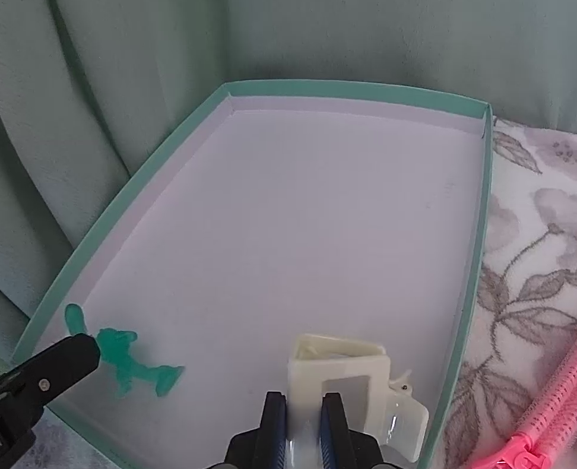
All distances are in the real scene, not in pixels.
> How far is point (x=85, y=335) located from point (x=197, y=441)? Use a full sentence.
Between point (x=85, y=335) and point (x=197, y=441), the distance is 7.4 centimeters.
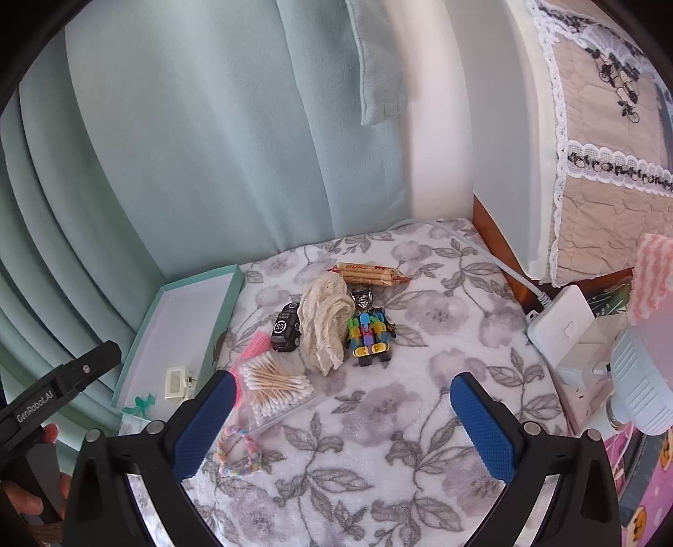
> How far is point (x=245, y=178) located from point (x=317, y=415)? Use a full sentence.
Between point (x=245, y=178) and point (x=317, y=415), the distance is 33.7 centimeters.
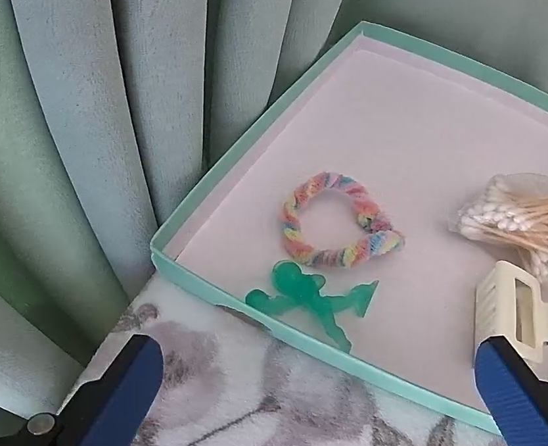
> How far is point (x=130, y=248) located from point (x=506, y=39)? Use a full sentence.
Between point (x=130, y=248) and point (x=506, y=39), the distance is 35.2 centimeters.
